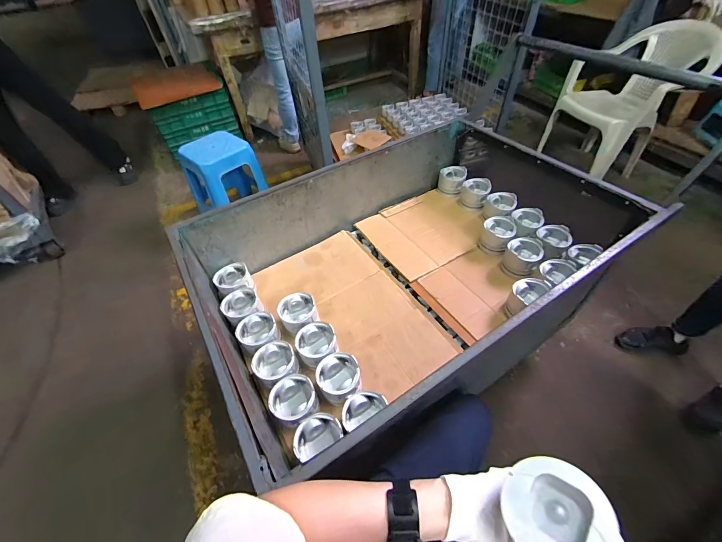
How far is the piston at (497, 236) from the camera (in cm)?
111.0
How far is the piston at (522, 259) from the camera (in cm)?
103.4
